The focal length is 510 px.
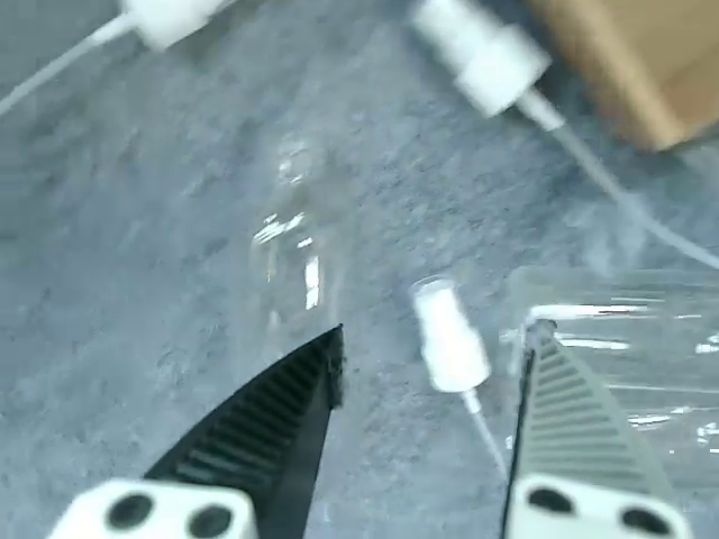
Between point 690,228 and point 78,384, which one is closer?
point 690,228

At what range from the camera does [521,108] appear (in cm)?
17.1

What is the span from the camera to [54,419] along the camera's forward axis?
0.741 ft

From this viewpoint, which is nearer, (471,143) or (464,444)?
(471,143)

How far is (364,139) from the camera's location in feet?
0.580

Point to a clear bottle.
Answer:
[294, 240]

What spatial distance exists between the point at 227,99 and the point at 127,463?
0.559 feet

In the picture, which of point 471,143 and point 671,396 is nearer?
point 471,143

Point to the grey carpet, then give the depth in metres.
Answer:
(136, 225), 0.191 metres

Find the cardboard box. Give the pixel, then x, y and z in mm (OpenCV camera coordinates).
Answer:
[652, 51], at (93, -69, 162)

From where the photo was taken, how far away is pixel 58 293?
0.203m

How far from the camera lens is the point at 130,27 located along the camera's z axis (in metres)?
0.165

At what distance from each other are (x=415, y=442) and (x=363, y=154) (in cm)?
12.8

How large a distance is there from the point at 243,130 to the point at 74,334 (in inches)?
4.42

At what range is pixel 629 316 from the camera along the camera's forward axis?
0.654 feet

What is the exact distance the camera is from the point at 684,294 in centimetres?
19.6

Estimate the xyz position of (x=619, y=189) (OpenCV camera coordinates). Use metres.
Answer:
(0.093, -0.028, 0.182)

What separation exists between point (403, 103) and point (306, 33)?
3.9cm

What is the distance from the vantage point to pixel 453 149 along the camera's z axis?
0.582ft

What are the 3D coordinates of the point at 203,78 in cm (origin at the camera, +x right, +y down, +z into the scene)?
(-5.2, -6.3, 17.1)
